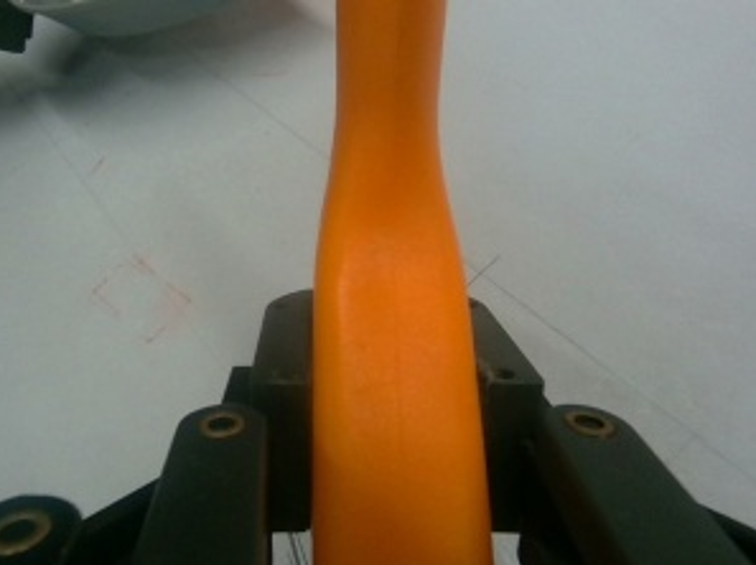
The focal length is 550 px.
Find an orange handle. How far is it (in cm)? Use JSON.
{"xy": [400, 479], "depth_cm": 7.0}
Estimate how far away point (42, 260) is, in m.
0.25
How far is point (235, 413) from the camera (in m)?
0.08
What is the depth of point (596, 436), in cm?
6.9
